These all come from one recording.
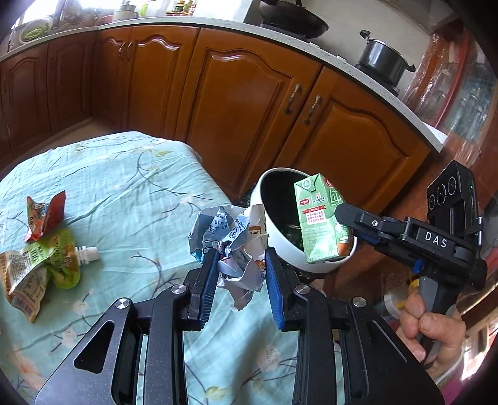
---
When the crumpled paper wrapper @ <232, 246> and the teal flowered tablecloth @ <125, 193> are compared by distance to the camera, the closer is the crumpled paper wrapper.
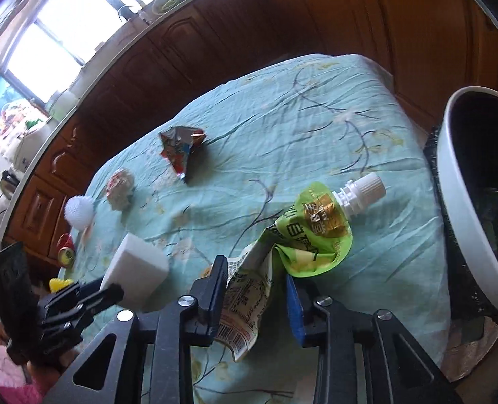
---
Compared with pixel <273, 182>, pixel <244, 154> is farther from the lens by 1.5 in.
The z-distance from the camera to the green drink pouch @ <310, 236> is 4.0 in.
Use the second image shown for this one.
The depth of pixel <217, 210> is 7.8 in.
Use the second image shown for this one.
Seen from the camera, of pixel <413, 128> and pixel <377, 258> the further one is pixel <413, 128>.
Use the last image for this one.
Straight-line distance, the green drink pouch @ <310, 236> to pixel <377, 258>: 2.1 in.
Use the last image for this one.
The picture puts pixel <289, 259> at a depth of 4.0 in.
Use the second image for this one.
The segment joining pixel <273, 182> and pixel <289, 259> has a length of 3.6 in.
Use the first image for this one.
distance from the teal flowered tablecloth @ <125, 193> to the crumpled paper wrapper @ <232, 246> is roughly 8.3 in
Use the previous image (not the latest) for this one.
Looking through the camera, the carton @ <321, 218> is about 6.8 in away.
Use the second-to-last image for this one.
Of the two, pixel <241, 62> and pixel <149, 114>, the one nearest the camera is pixel <241, 62>.
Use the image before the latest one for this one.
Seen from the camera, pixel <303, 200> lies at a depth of 7.4 in.
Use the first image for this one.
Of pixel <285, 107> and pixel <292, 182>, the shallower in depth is pixel <292, 182>.
